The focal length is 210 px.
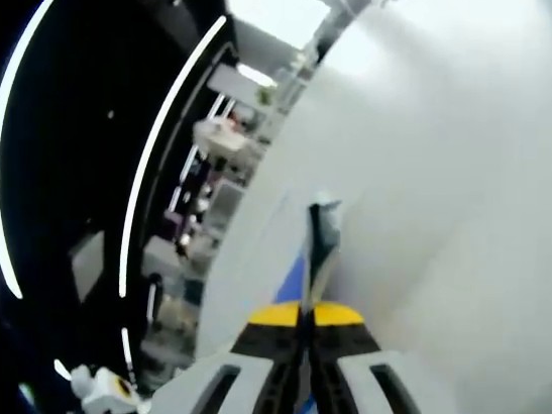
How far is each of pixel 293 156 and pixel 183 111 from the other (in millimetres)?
5065

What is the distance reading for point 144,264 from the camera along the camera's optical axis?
4511 mm

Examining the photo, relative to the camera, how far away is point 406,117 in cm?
15.4

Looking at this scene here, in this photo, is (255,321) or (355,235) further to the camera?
(355,235)

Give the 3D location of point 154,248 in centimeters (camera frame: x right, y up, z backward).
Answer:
(-304.5, -101.8, -467.1)

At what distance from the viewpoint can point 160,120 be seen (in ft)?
11.470

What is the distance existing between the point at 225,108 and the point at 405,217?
5.859 metres

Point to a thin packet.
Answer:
(318, 239)

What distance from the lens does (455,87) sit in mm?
103

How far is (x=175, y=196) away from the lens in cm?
542.3

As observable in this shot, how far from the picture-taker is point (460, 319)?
59 mm

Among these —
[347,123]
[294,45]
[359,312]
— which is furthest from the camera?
[294,45]

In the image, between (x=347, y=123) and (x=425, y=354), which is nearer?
(x=425, y=354)

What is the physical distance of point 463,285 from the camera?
0.065 meters

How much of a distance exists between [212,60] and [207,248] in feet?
14.062

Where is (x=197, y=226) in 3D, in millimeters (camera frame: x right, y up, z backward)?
(-1313, -321, -3390)

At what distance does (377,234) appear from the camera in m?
0.138

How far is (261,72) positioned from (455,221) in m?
6.112
